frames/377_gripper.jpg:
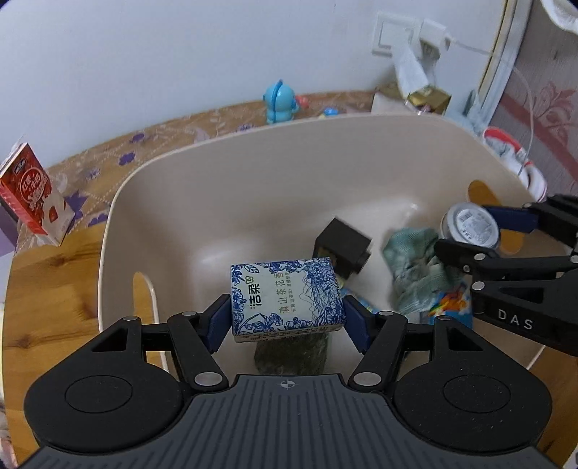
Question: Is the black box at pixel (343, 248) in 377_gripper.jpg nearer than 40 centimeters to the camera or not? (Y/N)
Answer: Y.

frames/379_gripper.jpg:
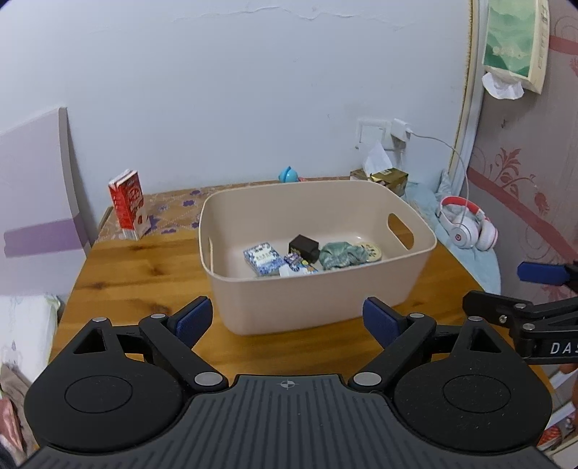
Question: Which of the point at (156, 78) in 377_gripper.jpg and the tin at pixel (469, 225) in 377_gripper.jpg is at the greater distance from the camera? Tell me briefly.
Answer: Farther: the point at (156, 78) in 377_gripper.jpg

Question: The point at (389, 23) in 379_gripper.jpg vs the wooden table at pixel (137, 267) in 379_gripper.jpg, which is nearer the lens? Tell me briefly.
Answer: Going with the wooden table at pixel (137, 267) in 379_gripper.jpg.

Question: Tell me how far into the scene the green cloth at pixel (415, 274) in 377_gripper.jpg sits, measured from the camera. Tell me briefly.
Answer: It's roughly 19.3 centimeters from the lens.

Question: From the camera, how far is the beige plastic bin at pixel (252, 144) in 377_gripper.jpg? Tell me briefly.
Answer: Looks like 17.7 centimeters.

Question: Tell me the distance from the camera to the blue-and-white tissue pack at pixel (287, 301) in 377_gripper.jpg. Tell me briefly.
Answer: I'd estimate 13.7 centimeters.

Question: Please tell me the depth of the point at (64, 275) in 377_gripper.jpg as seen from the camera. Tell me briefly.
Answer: That's 22.9 centimeters.

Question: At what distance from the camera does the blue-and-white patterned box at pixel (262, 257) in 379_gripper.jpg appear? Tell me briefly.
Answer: 41.9 centimeters from the camera.

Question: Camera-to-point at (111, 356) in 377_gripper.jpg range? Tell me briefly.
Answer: It's 6.1 centimeters away.

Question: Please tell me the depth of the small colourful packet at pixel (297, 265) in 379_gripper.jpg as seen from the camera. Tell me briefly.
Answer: It's 40.1 centimeters away.

